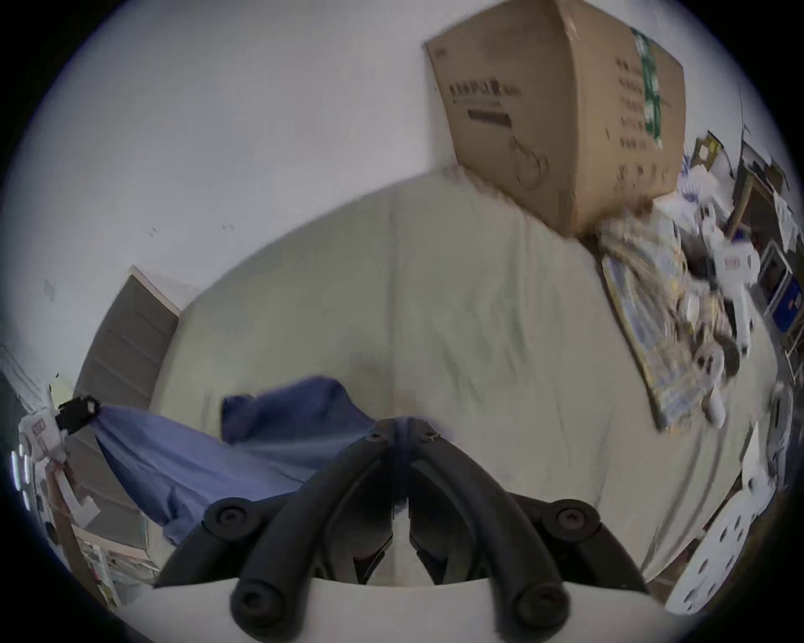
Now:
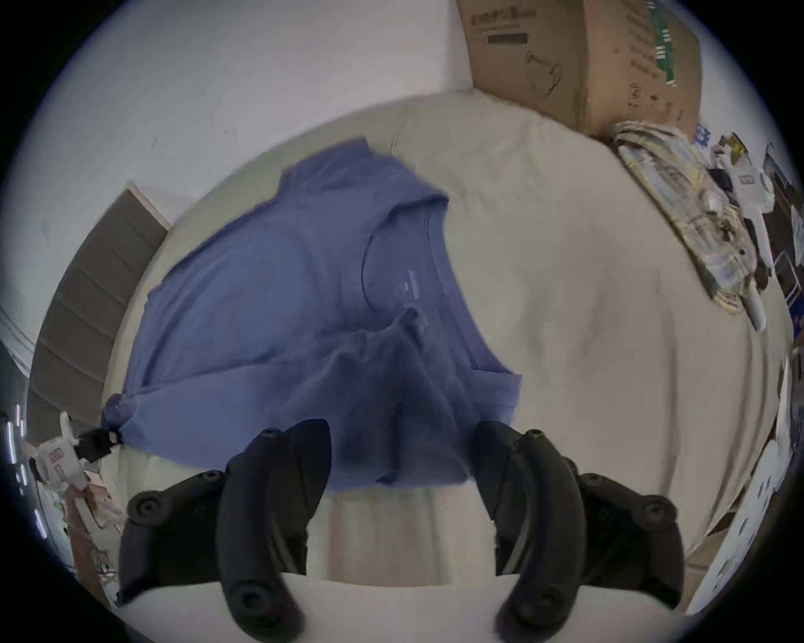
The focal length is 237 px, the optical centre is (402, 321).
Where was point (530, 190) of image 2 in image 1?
[512, 370]
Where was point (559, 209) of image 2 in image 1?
[533, 389]
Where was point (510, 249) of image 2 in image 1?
[492, 441]
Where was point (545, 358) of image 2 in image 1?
hidden
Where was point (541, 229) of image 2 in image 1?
[516, 417]
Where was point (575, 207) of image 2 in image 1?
[547, 382]
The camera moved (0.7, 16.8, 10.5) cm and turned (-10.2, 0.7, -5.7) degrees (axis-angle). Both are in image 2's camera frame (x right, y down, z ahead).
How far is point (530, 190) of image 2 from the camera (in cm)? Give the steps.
Same point in image 1: (512, 370)
Lens distortion: too large to triangulate
Depth by eye ≈ 20.7 cm
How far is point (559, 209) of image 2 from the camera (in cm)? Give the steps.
Same point in image 1: (533, 389)
Lens distortion: too large to triangulate
Depth by eye ≈ 18.7 cm
